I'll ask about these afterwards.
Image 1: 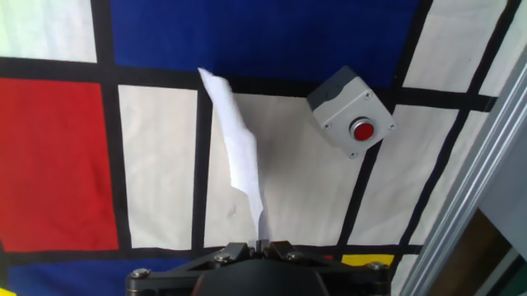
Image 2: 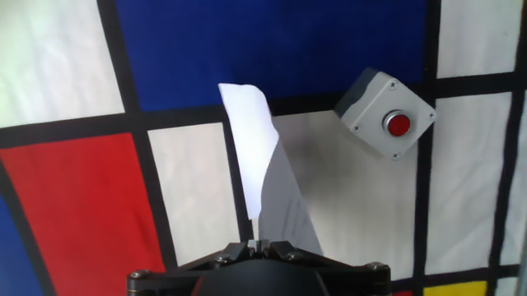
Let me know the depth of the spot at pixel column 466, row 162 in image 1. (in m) Measured from the camera, the spot at pixel column 466, row 162 in image 1 is 0.631 metres away.
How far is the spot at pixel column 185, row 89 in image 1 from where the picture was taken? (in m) Relative to the camera, the spot at pixel column 185, row 89 in image 1 sits at a depth of 0.486 metres.
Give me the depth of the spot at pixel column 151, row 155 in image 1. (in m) The depth of the spot at pixel column 151, row 155 in image 1 is 0.533 metres.
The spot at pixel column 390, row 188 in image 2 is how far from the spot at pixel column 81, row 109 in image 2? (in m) Between the spot at pixel column 81, row 109 in image 2 and the spot at pixel column 390, row 188 in image 2, the distance is 0.429 metres.
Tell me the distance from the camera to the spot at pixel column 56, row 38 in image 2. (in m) Relative to the camera, the spot at pixel column 56, row 38 in image 2 sits at a depth of 0.431 metres.
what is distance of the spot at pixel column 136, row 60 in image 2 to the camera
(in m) Seen from the camera, the spot at pixel column 136, row 60 in image 2 lies at a depth of 0.448 metres.
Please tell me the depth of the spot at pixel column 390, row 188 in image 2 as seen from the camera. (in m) The distance from the camera to the spot at pixel column 390, row 188 in image 2 is 0.539 metres.
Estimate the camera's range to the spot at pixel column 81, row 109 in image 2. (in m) The camera is separated from the spot at pixel column 81, row 109 in image 2 by 0.463 metres.
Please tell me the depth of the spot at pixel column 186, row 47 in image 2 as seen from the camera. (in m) The spot at pixel column 186, row 47 in image 2 is at a depth of 0.447 metres.
